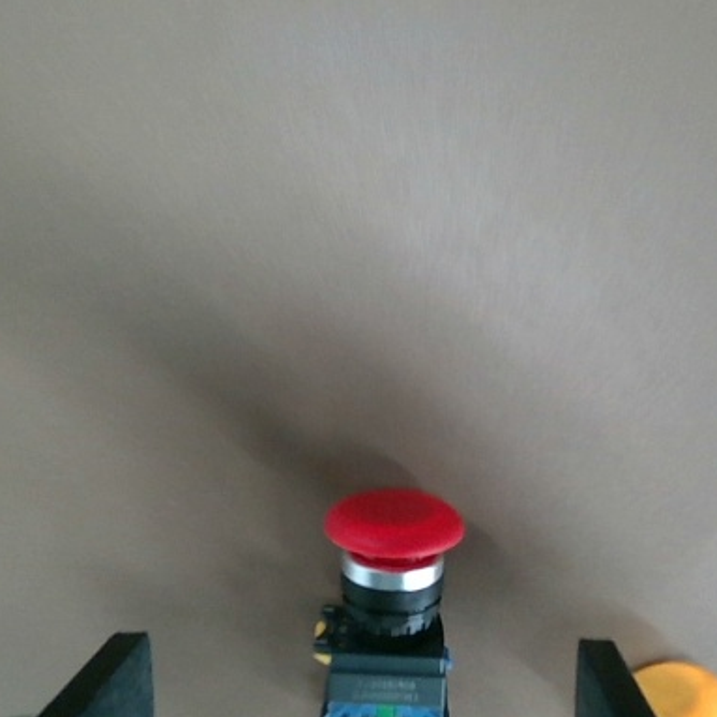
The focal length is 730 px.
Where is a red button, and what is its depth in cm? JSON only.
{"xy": [390, 528], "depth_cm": 18.8}
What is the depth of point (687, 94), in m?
0.200
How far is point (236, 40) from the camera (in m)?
0.195
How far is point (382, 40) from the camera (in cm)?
19.6
